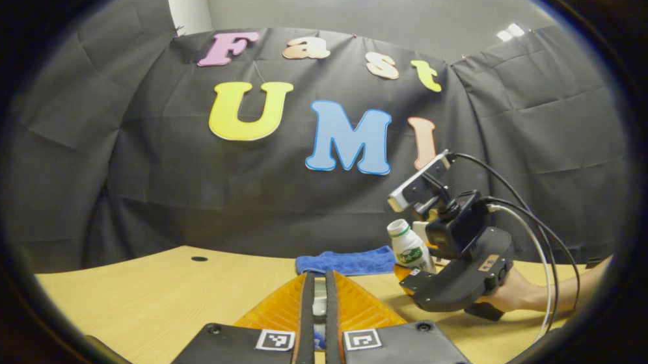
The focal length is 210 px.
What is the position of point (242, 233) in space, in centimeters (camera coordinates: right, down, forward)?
(-29.7, 21.4, 70.5)

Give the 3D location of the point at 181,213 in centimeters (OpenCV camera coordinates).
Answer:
(-54.3, 13.6, 66.0)

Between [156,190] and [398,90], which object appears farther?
[398,90]

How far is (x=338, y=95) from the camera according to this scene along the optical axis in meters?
0.851

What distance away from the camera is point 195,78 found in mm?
729

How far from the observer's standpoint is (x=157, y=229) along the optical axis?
2.047ft

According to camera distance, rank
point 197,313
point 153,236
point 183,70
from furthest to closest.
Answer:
point 183,70 > point 153,236 > point 197,313

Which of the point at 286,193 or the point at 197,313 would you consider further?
the point at 286,193

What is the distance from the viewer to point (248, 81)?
0.790 meters

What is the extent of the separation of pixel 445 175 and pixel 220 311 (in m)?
1.037

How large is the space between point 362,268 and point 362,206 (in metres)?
0.295

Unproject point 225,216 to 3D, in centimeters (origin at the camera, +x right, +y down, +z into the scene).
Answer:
(-35.9, 14.4, 69.8)

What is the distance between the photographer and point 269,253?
715 mm

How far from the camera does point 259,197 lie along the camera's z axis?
72.8cm

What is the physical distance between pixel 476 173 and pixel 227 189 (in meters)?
1.099

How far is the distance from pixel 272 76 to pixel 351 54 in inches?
18.77

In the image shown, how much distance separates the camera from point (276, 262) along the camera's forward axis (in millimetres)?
651

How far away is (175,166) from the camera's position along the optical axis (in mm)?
666

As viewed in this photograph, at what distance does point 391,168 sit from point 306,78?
59.1 cm

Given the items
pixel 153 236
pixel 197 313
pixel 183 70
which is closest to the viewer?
pixel 197 313

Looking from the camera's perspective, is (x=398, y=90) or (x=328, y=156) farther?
(x=398, y=90)

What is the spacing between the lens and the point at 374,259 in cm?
61.3

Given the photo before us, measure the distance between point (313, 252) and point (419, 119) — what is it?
2.727 ft
